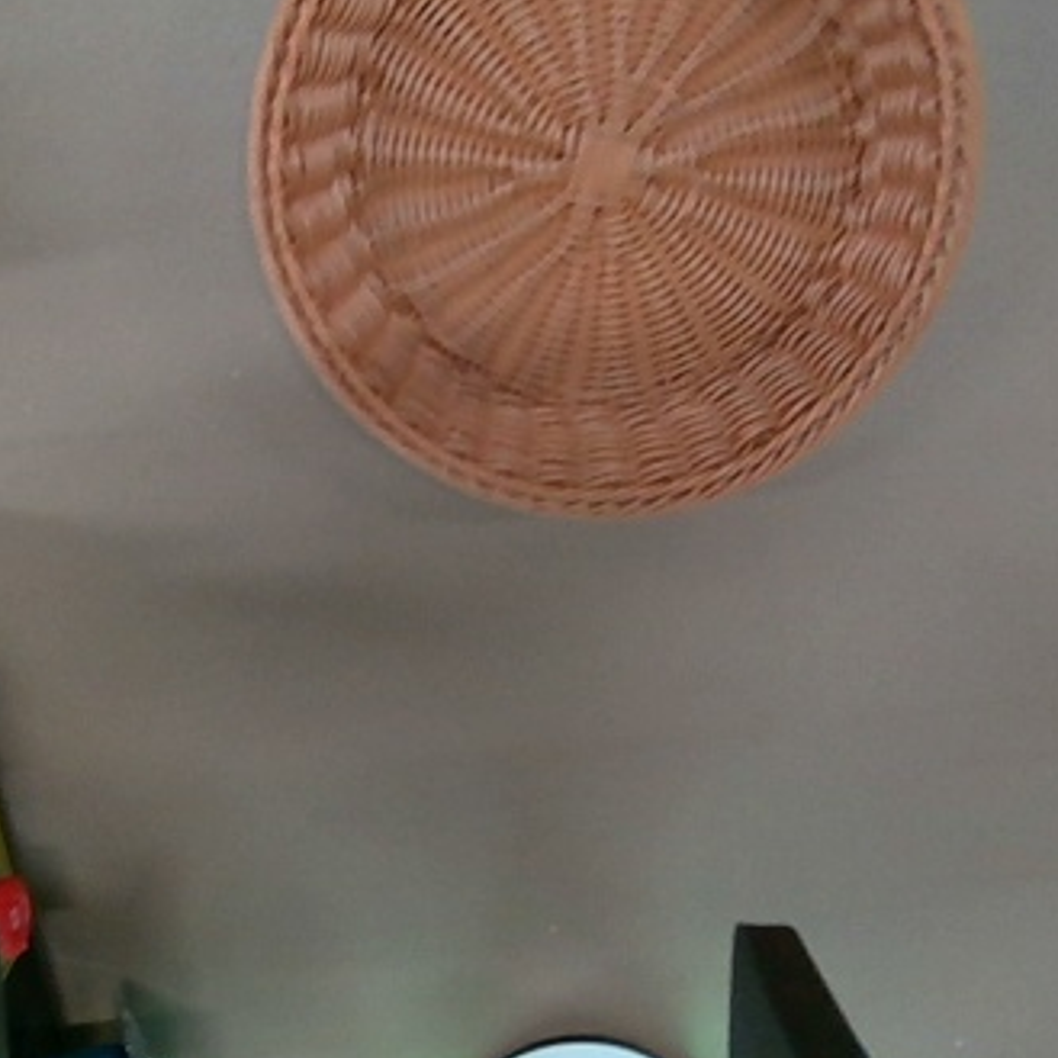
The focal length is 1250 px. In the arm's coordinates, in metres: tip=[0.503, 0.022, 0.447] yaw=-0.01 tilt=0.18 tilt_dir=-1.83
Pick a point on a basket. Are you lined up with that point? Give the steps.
Basket: at (622, 101)
Spot straight below the gripper: (478, 339)
Error right in the picture ≈ 0.062 m
Error up in the picture ≈ 0.104 m
Picture right, in the arm's axes = (cos(yaw), sin(yaw)) = (cos(-0.01), sin(-0.01)) = (1.000, -0.010)
Picture up, in the arm's axes = (-sin(yaw), cos(yaw)) = (0.010, 1.000)
Move = error right × picture right + error up × picture up = 0.062 × (1.000, -0.010) + 0.104 × (0.010, 1.000) = (0.063, 0.103) m
New position = tip + move = (0.503, 0.022) + (0.063, 0.103) = (0.566, 0.125) m
Distance to move = √(0.063² + 0.103²) = 0.121 m
Lined up (within 0.02 m)? 0.121 ≥ 0.02, so no
